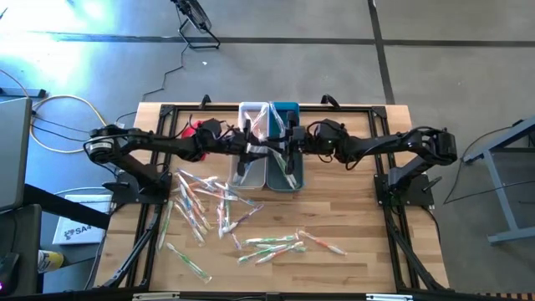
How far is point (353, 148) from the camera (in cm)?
76.3
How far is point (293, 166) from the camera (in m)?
0.746
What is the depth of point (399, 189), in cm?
91.0
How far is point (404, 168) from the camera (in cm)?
86.7
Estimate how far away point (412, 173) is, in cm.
82.8
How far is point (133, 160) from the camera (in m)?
0.820
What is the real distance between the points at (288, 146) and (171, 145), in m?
0.341
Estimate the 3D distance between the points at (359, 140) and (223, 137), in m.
0.415
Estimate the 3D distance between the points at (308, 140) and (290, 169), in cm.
10.5
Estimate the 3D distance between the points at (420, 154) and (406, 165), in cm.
16.9
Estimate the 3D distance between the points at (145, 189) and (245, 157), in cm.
38.0
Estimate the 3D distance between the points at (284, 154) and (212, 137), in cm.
21.5
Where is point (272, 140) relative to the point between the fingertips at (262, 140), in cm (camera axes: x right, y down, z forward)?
3.0, 0.0, 0.5
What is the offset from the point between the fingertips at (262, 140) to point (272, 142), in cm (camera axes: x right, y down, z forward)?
3.0, 0.5, -1.1
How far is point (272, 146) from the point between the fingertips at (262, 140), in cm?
3.7
